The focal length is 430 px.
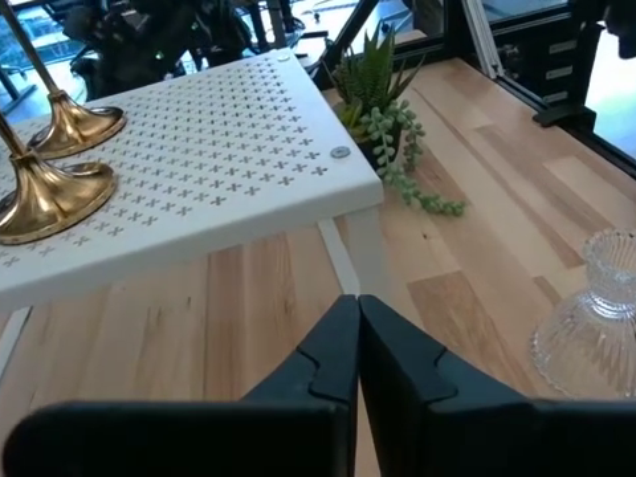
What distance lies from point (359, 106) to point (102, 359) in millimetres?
332

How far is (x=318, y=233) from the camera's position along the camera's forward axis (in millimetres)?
426

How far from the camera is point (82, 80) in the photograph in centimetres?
51.1

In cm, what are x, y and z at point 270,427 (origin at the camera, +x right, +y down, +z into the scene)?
(-0.4, 1.6, 3.5)

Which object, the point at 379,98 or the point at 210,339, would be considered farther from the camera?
the point at 379,98

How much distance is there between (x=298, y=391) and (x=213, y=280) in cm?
35.5

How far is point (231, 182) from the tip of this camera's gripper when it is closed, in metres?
0.13

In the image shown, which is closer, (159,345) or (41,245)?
(41,245)

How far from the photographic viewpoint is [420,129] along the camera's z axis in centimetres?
44.3

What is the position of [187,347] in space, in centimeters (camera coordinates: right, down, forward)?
(-10.6, 8.8, 34.6)

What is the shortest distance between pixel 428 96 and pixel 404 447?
24.18 inches

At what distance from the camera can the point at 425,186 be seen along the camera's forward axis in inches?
17.72

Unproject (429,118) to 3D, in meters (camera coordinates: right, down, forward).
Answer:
(0.146, -0.157, 0.562)

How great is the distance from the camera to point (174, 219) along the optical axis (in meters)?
0.20

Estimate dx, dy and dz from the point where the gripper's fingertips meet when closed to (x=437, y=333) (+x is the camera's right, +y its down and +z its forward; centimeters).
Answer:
(7.7, 4.9, 20.2)

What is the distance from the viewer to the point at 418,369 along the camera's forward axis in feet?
0.22

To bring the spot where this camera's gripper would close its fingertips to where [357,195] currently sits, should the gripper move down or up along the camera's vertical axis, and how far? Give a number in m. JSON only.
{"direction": "up", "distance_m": 0.039}

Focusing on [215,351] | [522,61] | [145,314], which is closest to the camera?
[215,351]

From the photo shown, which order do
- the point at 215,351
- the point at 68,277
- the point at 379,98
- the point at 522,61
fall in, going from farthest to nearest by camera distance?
the point at 522,61 > the point at 379,98 > the point at 215,351 > the point at 68,277

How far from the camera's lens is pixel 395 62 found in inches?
27.65

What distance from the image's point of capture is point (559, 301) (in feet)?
1.02

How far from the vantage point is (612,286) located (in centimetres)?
21.5

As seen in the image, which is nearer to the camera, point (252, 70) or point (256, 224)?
point (256, 224)

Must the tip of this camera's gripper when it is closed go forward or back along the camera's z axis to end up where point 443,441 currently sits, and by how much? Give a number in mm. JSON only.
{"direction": "back", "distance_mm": 58}

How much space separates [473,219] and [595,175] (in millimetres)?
130

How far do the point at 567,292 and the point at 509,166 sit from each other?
17.6 centimetres

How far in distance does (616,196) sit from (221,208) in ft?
1.19
